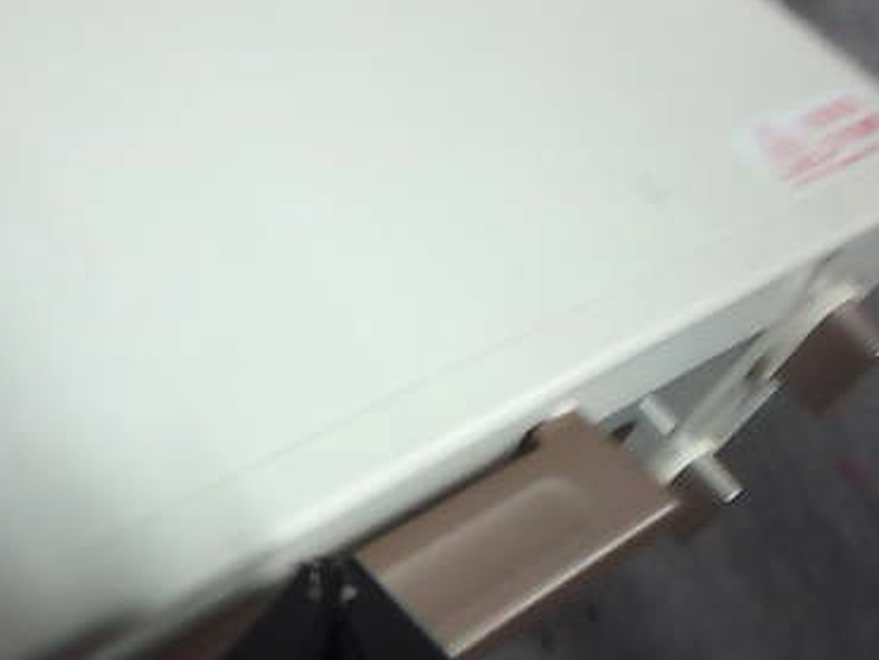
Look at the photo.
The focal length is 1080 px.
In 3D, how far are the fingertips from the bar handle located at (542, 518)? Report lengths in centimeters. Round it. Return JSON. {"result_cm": 7}
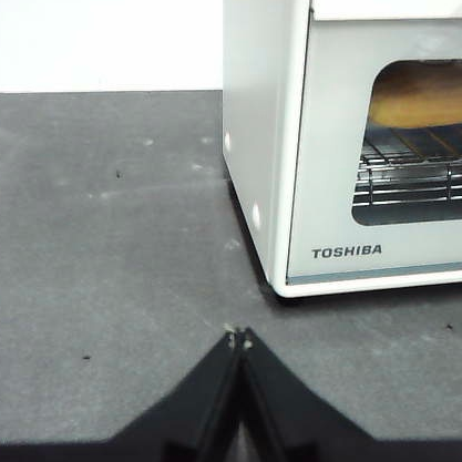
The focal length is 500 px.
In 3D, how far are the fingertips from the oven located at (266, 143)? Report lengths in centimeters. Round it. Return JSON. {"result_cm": 17}
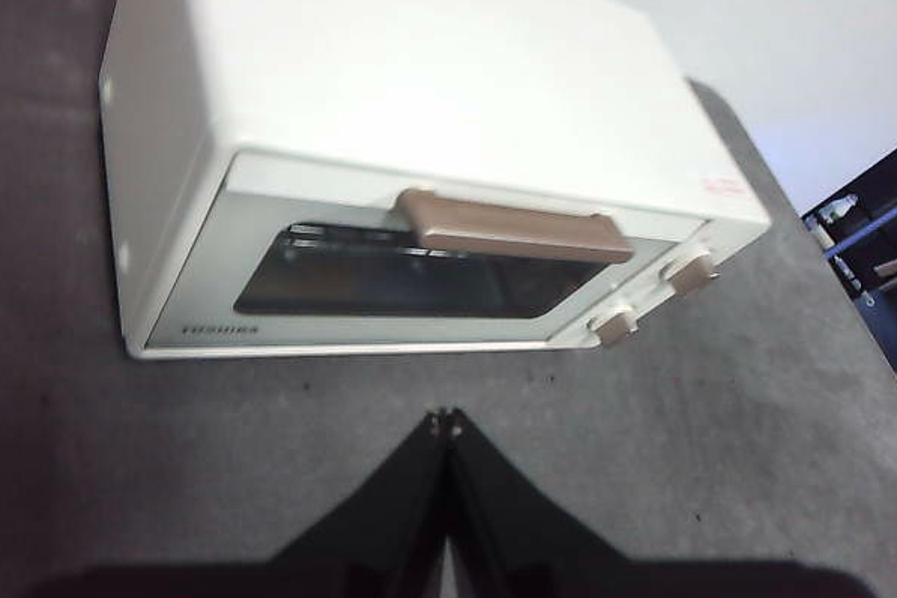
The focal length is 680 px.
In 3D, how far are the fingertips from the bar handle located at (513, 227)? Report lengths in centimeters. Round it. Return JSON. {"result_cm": 20}
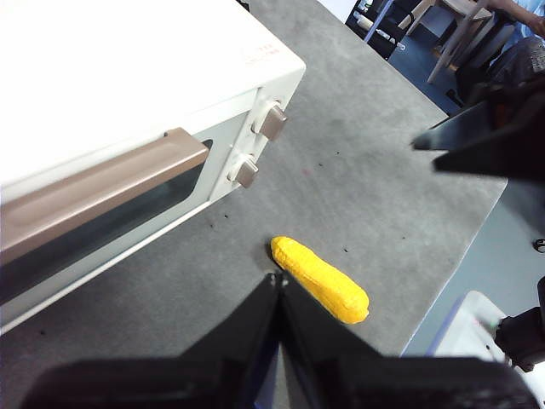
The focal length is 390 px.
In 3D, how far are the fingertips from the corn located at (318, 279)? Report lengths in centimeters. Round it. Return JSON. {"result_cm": 31}
